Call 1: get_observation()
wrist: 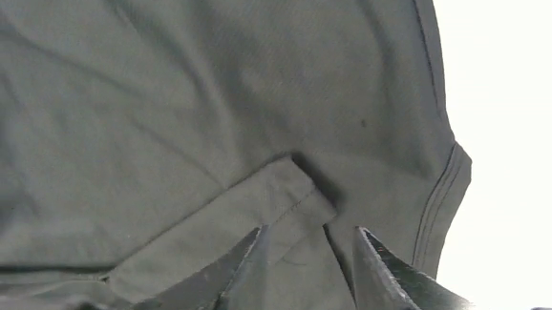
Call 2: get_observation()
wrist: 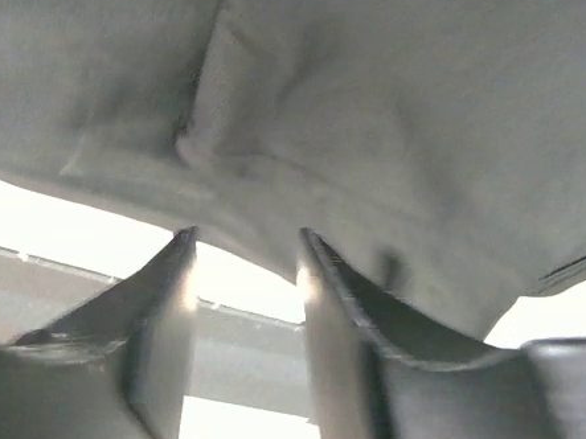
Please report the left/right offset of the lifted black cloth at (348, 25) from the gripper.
2.7 cm right or so.

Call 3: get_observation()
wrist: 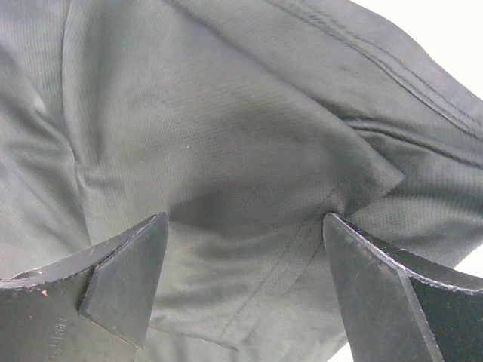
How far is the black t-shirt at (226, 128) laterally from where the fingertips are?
Estimate: 0.8 cm left.

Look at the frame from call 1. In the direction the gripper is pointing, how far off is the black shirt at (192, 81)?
7.1 cm or so.

